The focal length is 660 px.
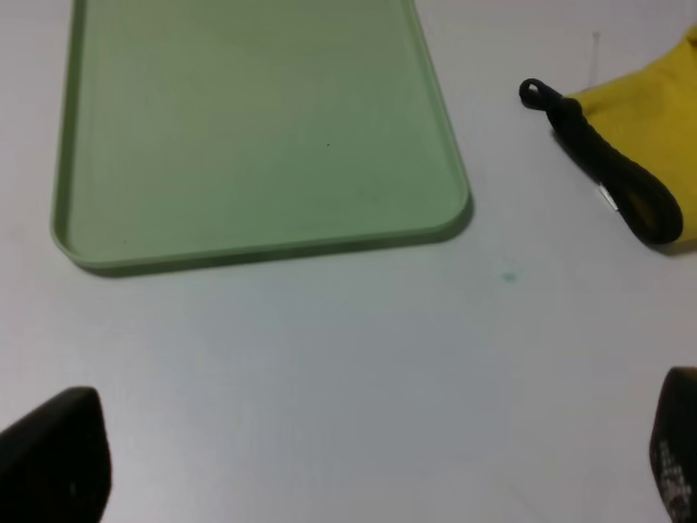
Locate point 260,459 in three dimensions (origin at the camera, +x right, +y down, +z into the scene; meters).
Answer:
(-0.050, 0.103, 0.354)

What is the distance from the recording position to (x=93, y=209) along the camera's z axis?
426 mm

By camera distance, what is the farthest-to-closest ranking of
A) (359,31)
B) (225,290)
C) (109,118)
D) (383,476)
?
(359,31) → (109,118) → (225,290) → (383,476)

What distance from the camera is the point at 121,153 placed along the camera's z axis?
17.76 inches

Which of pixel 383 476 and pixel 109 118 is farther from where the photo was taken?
pixel 109 118

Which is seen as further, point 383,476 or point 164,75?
point 164,75

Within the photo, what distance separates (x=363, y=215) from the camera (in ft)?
1.433

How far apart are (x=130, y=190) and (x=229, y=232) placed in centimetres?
7.4

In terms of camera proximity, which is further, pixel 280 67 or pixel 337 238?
pixel 280 67

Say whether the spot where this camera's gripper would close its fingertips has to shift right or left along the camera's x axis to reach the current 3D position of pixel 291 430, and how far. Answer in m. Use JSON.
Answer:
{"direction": "left", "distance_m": 0.038}

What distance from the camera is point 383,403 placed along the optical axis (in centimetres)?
37.4

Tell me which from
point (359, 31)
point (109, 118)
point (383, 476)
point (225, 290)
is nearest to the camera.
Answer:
point (383, 476)

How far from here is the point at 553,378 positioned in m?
0.387

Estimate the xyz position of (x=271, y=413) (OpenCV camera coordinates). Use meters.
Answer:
(-0.046, 0.082, 0.367)

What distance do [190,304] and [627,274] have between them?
276mm

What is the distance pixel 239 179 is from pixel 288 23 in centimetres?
15.8

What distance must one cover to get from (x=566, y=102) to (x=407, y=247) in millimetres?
153

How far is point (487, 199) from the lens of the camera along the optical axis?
1.481 ft

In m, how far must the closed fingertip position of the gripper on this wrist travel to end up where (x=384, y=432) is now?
0.249

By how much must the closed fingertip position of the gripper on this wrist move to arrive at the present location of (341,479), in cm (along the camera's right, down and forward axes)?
(-1.0, 8.3, 22.7)

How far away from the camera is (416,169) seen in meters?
0.460

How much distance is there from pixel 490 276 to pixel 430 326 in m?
0.054

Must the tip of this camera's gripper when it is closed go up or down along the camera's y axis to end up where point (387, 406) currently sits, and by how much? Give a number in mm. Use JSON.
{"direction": "down", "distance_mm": 49}

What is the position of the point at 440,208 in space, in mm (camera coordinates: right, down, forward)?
(58, -38, 443)

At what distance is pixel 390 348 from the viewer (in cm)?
39.1

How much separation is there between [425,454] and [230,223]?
18.8 cm

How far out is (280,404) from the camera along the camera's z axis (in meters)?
0.370
